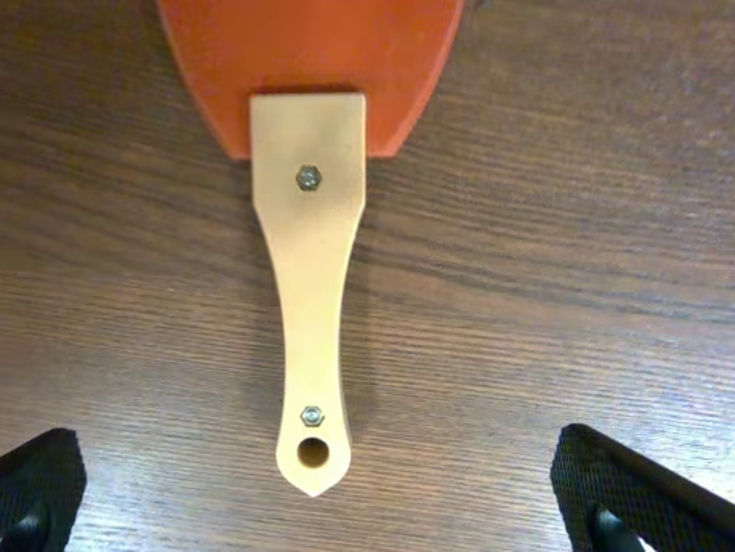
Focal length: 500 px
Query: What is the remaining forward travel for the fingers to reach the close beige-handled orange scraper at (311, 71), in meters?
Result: 0.088
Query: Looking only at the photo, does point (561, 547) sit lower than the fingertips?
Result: yes
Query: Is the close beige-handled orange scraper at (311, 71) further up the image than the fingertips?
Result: yes
